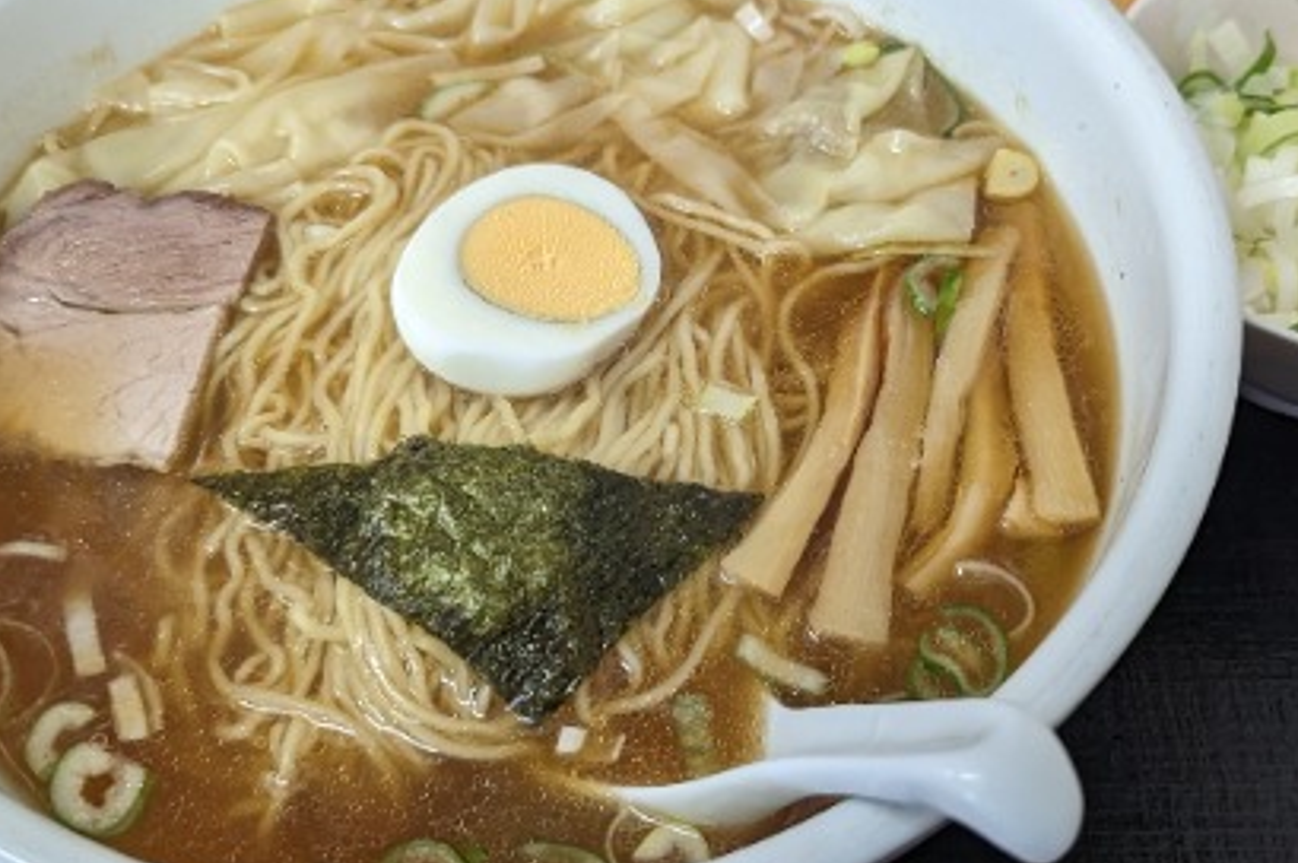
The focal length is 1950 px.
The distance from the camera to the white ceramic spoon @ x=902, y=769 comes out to 26.3 cm.
